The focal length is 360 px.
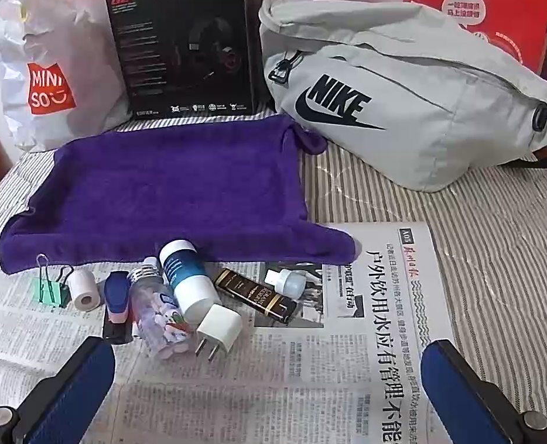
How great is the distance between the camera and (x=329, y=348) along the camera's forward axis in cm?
28.4

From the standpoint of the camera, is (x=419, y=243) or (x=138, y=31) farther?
(x=138, y=31)

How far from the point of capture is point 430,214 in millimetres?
391

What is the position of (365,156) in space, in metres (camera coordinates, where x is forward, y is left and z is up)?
(0.444, -0.117, 0.084)

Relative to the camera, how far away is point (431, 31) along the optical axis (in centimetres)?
34.7

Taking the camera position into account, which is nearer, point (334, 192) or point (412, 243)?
point (412, 243)

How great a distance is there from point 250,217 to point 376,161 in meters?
0.175

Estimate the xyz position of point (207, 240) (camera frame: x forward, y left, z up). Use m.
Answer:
(0.338, 0.063, -0.017)

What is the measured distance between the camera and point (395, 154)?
0.406 meters

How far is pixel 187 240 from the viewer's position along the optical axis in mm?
338

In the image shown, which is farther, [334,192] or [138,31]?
[138,31]

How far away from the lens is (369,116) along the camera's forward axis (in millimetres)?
404

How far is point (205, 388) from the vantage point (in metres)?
0.258

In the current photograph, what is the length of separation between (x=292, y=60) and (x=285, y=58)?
1.7cm

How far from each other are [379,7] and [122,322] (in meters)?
0.448

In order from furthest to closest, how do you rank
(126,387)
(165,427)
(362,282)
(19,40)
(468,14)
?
1. (468,14)
2. (19,40)
3. (362,282)
4. (126,387)
5. (165,427)

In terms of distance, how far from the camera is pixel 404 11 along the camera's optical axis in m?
0.363

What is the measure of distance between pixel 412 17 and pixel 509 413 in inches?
17.21

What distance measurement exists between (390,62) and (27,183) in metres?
0.559

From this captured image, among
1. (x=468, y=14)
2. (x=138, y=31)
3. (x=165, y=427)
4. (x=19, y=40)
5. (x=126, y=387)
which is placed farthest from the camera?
(x=138, y=31)

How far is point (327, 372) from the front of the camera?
10.45 inches

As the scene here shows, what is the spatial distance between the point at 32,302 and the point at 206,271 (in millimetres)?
207

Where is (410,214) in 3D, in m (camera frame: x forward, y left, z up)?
(0.394, -0.158, 0.009)
